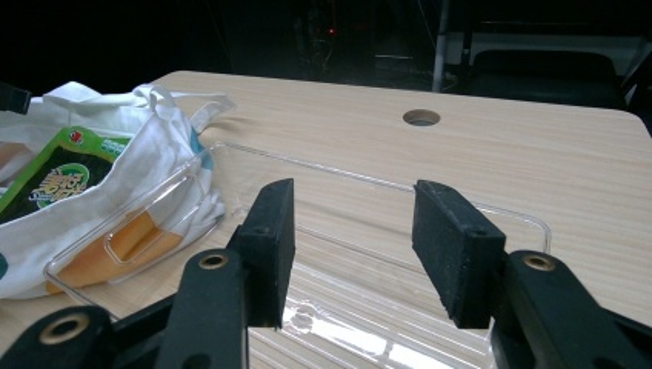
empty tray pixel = (351, 266)
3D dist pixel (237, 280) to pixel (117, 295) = 27 cm
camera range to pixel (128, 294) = 27 cm
